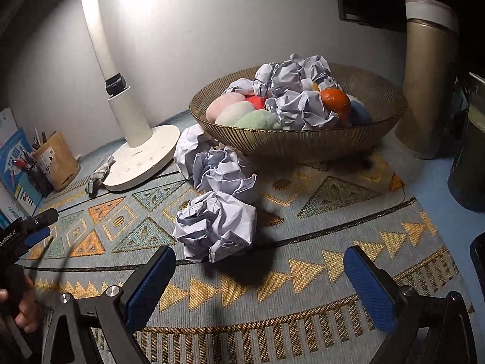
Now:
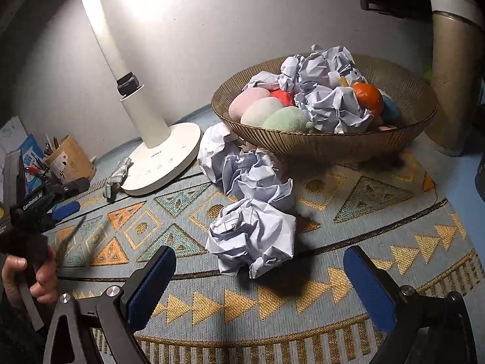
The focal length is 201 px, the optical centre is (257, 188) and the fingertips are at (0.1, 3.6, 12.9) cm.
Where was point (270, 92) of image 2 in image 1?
[246, 97]
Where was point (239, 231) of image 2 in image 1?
[201, 217]
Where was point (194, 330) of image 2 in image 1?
[161, 317]
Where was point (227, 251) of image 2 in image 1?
[189, 235]
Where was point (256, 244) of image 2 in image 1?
[217, 231]
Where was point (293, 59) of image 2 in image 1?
[267, 66]
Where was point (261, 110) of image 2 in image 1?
[234, 112]
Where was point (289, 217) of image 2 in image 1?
[249, 207]
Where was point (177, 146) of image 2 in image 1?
[157, 146]
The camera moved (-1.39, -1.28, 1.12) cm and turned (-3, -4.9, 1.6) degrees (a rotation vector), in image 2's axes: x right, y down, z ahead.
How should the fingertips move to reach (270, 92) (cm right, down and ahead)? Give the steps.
Match in image 1: (246, 97)
Lens distortion: too large to triangulate
Depth by eye ≈ 23.9 cm
Right of the camera ≈ 1.7 cm
Down from the camera ≈ -12.5 cm
From the fingertips = (right, down, depth) - fingertips = (1.7, -12.5, 23.9) - (0.1, 3.6, 12.9) = (1.6, -16.1, 11.0) cm
Is that point where the fingertips would close? no
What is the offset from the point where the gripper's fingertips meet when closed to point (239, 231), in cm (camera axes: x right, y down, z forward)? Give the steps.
Match in image 1: (201, 217)
Lens distortion: small
Without the rotation = (201, 217) rotated by (3, 4.9, -1.6) degrees = (220, 207)
Shift in y = 207 - 231 = -24 px
Pixels from centre = 207 - 188 = 19 px
Depth = (focal length * move down - pixels from centre * move ahead) / shift = (201 * (-1.28) - 19 * 1.12) / (-24) = (-257.28 - 21.28) / (-24) = -278.56 / (-24) = 11.6 cm
Right of the camera = (x - centre x) * depth / focal length = (239 - 257) * 11.6 / 201 = -1.0 cm
Down from the camera = (y - centre y) * depth / focal length = (231 - 188) * 11.6 / 201 = 2.5 cm
From the fingertips = (right, down, depth) - fingertips = (-1.0, 2.5, 11.6) - (0.1, 3.6, 12.9) = (-1.1, -1.1, -1.3) cm
Is that point where the fingertips would close? maybe
